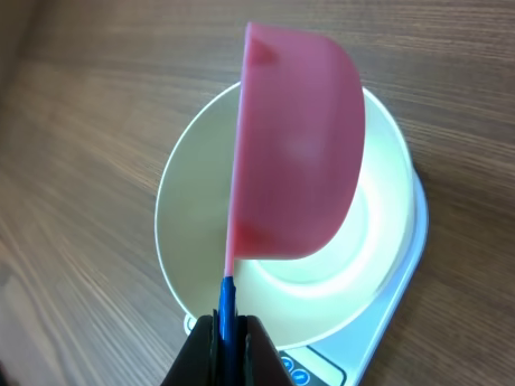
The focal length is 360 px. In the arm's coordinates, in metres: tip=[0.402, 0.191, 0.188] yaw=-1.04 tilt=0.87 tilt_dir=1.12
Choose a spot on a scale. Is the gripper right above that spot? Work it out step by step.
Scale: at (327, 364)
Spot straight below the gripper: (342, 318)
Error right in the image ≈ -0.036 m
Error up in the image ≈ -0.035 m
Image right, in the arm's axes = (cos(yaw), sin(yaw)) = (cos(-1.04), sin(-1.04)) = (0.506, -0.862)
Image up, in the arm's axes = (-sin(yaw), cos(yaw)) = (0.862, 0.506)
Move = error right × image right + error up × image up = -0.036 × (0.506, -0.862) + (-0.035) × (0.862, 0.506) = (-0.048, 0.013) m
New position = tip + move = (0.402, 0.191) + (-0.048, 0.013) = (0.354, 0.204) m
Length of the move = √((-0.048)² + 0.013²) = 0.050 m
Lined up (within 0.02 m)? 0.050 ≥ 0.02, so no
